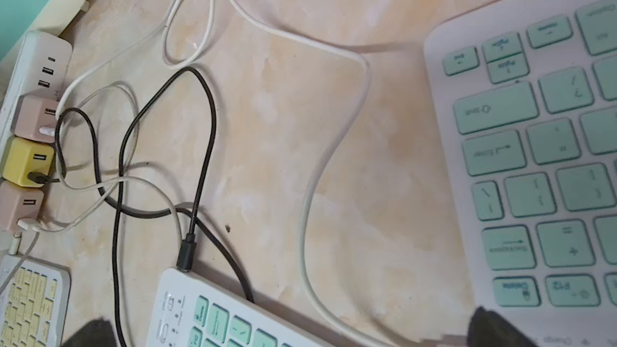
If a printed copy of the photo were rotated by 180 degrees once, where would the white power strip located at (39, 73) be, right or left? right
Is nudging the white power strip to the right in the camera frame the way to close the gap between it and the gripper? yes
